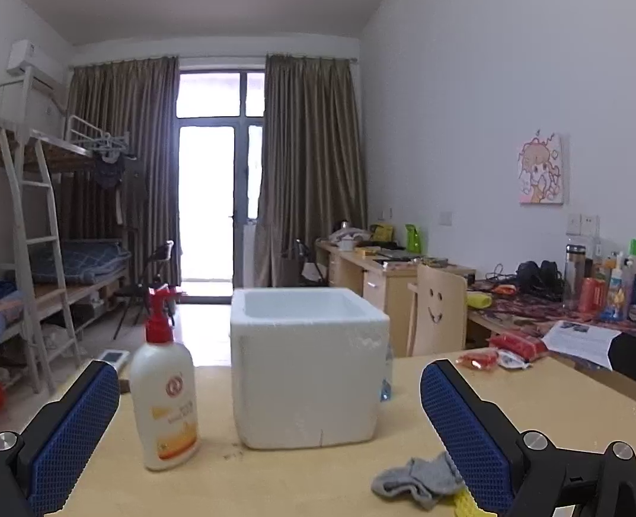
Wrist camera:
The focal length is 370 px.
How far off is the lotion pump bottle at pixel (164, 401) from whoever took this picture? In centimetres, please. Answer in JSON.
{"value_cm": 31.4}

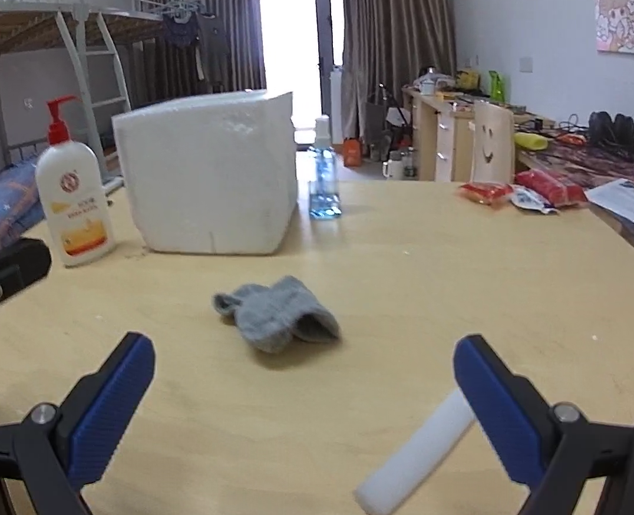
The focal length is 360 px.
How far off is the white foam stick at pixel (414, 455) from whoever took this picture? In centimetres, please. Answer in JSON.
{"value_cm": 16.8}

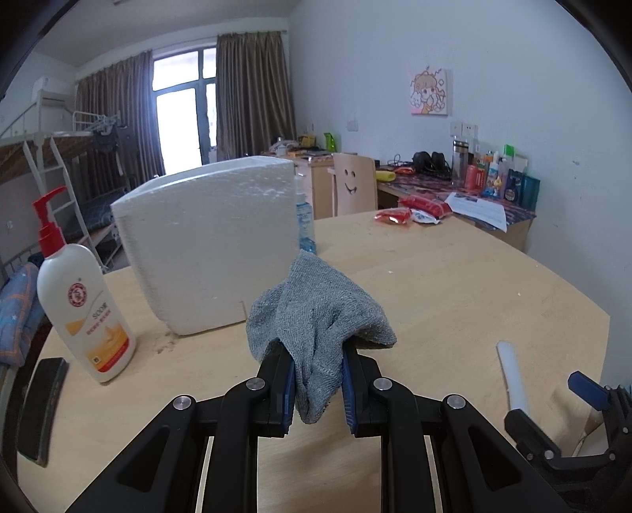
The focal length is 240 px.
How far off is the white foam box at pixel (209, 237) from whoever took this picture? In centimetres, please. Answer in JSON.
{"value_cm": 19.9}

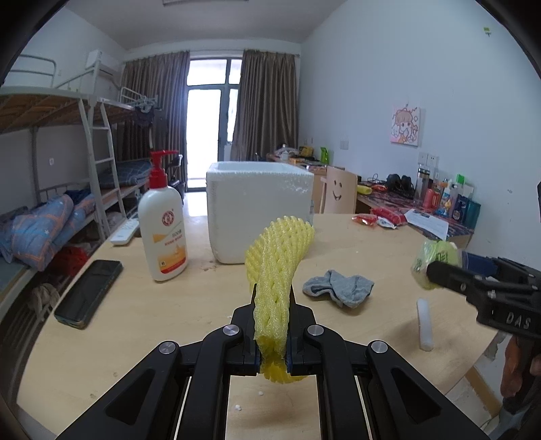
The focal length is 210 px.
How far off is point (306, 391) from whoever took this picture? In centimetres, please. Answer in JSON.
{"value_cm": 16.2}

